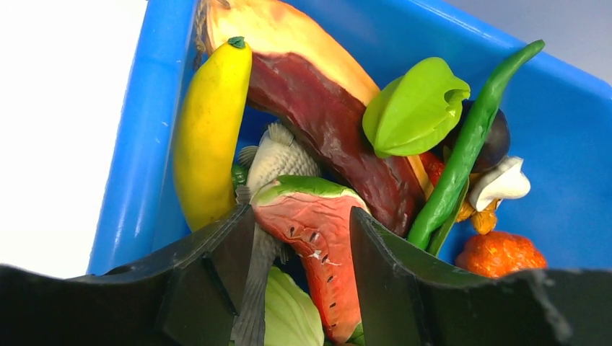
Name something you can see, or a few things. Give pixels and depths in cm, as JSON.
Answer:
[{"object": "red slice", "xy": [317, 252], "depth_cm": 18.5}]

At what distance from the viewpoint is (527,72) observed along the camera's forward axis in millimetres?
246

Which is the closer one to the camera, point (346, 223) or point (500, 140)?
point (346, 223)

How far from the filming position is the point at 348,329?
228mm

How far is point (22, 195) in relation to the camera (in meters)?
0.196

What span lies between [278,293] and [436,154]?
195mm

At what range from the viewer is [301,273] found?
0.205 m

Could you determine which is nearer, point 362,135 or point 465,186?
point 362,135

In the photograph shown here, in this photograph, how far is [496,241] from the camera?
0.292 meters

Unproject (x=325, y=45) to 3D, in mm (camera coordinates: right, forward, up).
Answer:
(10, 202, 85)

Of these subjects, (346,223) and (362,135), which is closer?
(346,223)

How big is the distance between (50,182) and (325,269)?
188mm

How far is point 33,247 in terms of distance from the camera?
0.193 meters

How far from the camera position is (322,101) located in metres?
0.199

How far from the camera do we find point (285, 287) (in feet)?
0.587

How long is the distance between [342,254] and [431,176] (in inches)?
5.22

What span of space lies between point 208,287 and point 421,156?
23.7cm

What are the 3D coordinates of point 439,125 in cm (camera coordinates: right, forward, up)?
(8.8, 21.2, 3.4)
